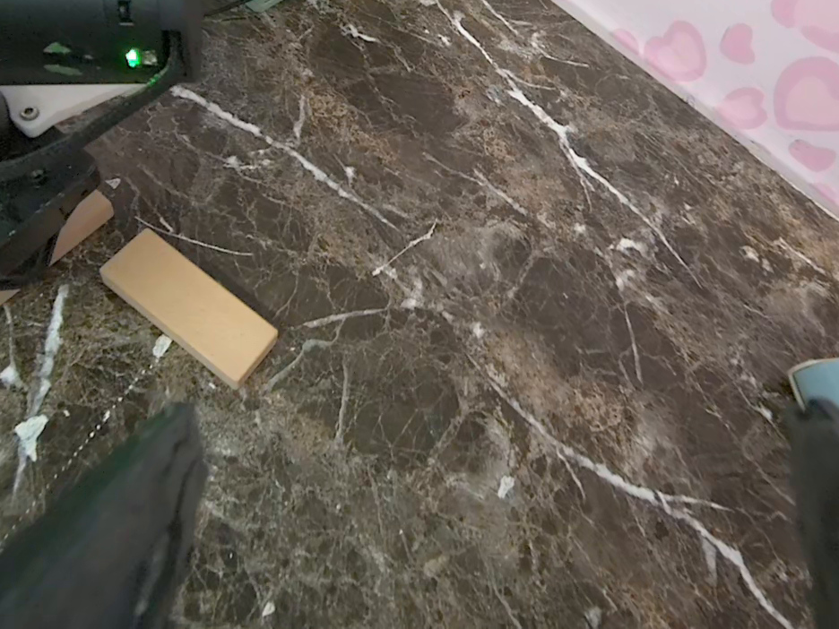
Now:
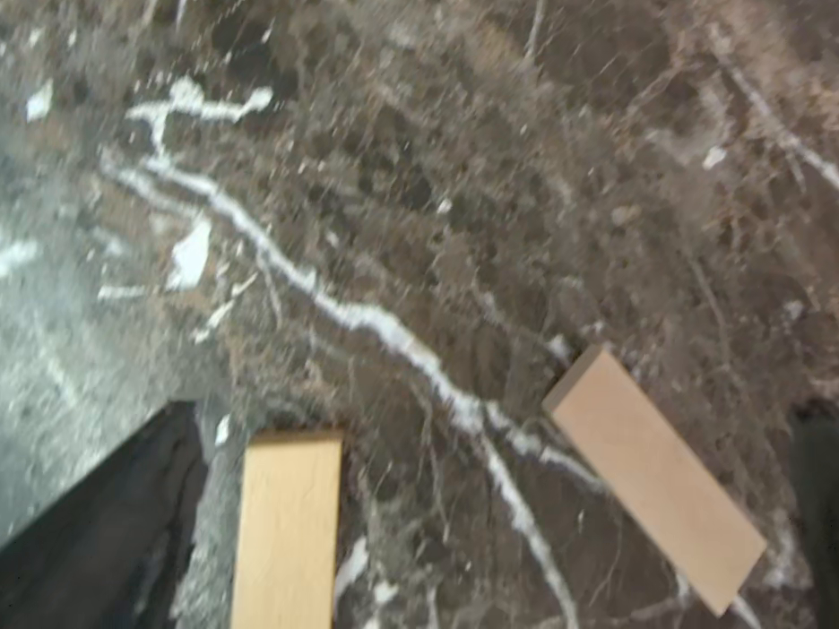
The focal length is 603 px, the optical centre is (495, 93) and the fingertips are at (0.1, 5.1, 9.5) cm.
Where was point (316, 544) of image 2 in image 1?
out of view
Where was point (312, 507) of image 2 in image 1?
out of view
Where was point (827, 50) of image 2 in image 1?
[582, 363]
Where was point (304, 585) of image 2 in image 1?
out of view
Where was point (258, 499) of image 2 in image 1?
out of view
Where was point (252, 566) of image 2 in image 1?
out of view
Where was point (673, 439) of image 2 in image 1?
out of view
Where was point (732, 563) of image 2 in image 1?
out of view
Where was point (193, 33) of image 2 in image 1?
[28, 497]
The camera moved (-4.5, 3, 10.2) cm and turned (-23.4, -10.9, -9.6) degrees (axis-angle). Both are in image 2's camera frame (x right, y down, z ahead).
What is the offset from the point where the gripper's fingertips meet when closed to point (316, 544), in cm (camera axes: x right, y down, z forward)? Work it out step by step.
Match in image 1: out of view, so can't triangulate
Depth by eye ≈ 18.9 cm
Right of the camera ≈ -5.6 cm
Down from the camera ≈ 13.2 cm
From the fingertips = (right, down, depth) − fingertips = (-5.6, 13.2, 18.9) − (0.1, 5.1, 9.5) = (-5.7, 8.1, 9.4) cm
Between the fingers? no
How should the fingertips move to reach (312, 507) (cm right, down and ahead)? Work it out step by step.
Match in image 1: out of view, so can't triangulate
Depth by eye ≈ 19.1 cm
Right of the camera ≈ -5.8 cm
Down from the camera ≈ 12.3 cm
From the fingertips = (right, down, depth) − fingertips = (-5.8, 12.3, 19.1) − (0.1, 5.1, 9.5) = (-5.9, 7.2, 9.6) cm
Between the fingers? no
